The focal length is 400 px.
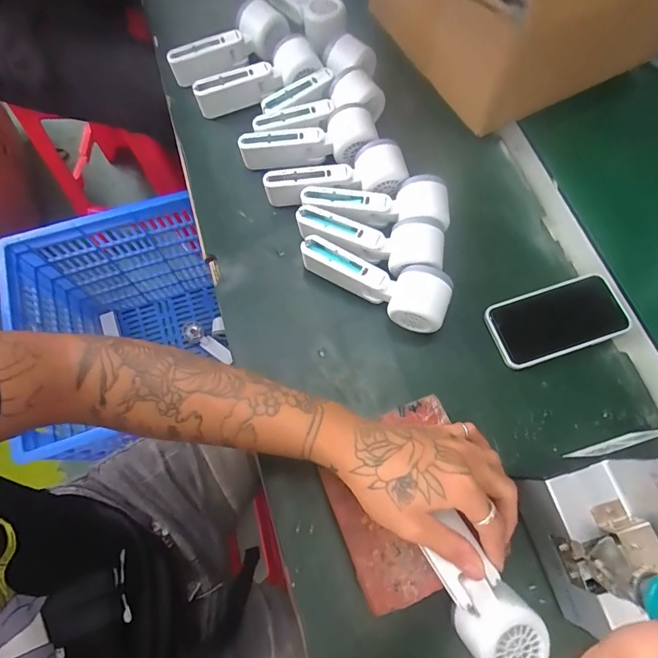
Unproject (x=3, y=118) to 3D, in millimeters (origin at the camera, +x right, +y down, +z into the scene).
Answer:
(-900, -582, 1113)

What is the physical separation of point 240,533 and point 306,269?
51.1 cm

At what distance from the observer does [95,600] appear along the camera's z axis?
0.304 metres

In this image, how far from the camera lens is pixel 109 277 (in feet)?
3.495

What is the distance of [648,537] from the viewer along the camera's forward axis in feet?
0.929

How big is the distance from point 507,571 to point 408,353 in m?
0.230

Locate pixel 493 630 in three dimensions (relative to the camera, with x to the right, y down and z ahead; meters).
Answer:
(0.124, 0.227, 0.303)

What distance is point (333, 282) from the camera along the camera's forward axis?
0.457 m

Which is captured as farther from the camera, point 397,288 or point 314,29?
point 314,29

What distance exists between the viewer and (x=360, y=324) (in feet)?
1.538

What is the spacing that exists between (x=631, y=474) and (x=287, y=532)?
29.2 cm

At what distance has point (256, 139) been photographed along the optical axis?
1.584ft

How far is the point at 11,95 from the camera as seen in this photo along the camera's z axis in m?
0.762

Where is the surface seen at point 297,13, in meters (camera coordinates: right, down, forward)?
(-0.044, -0.439, 0.560)

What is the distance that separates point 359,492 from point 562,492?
165 mm

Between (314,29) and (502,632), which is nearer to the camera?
(502,632)

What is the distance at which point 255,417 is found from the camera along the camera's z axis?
1.022ft

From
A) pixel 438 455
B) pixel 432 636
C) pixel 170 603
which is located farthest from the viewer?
pixel 170 603

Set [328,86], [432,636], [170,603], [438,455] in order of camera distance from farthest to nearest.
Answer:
[328,86]
[170,603]
[432,636]
[438,455]

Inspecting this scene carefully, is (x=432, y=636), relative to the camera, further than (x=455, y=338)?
No

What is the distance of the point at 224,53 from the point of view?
0.547 m

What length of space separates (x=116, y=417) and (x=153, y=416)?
30mm

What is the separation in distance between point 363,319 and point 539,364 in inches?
7.68
